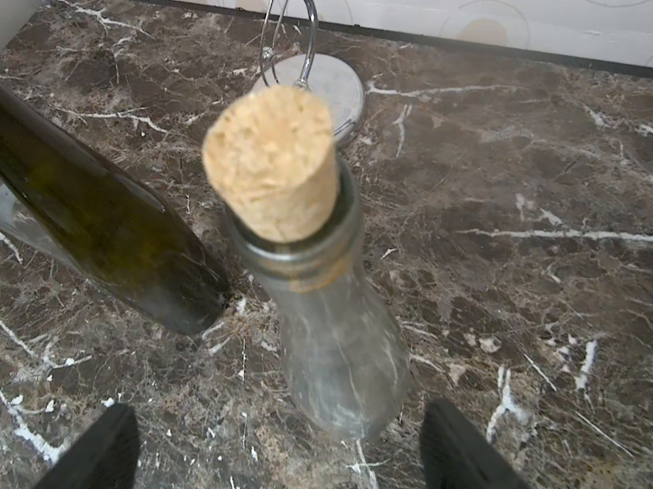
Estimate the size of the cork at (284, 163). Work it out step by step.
True size ≈ 2.1 cm
Edge pixels: (206, 173), (336, 157)
Size in the image = sqrt((336 - 206)^2 + (173 - 157)^2) = 131 px
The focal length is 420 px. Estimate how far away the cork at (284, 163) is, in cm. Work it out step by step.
Distance from the camera = focal length * true size / size in the image = 420 * 2.1 / 131 = 6.7 cm
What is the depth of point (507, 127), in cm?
44.1
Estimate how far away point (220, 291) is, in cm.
39.3
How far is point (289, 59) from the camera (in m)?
0.525
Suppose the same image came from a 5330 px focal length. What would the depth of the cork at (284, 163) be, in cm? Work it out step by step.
Distance from the camera = focal length * true size / size in the image = 5330 * 2.1 / 131 = 85.4 cm
